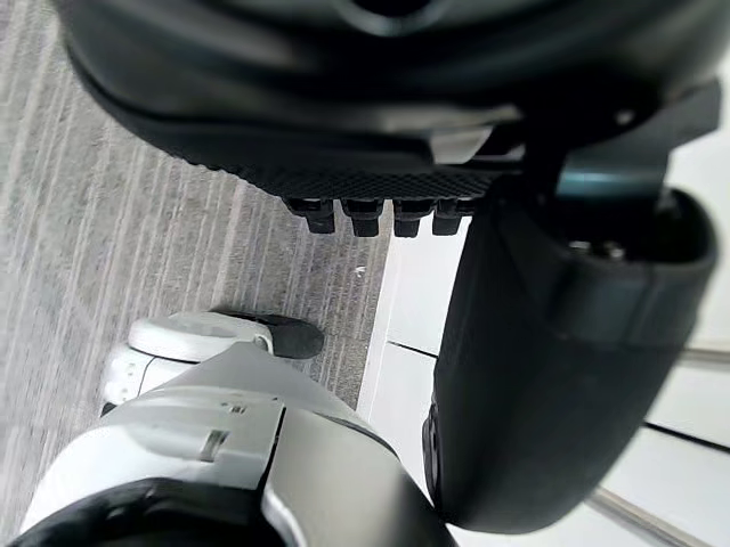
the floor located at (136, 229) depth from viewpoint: 53 cm
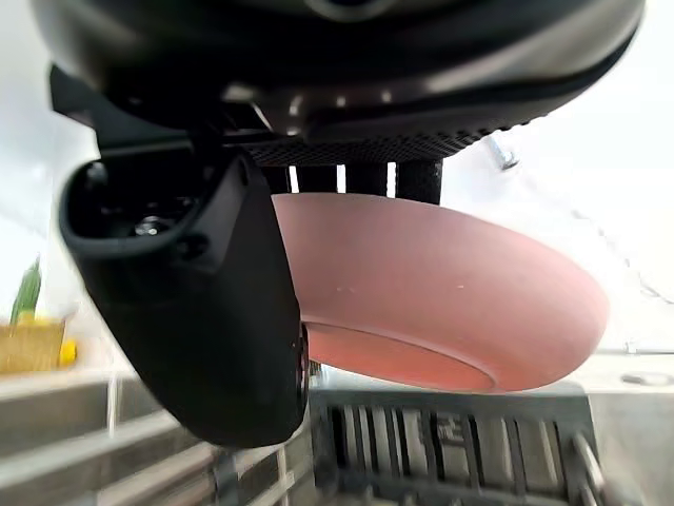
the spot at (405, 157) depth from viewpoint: 9 cm
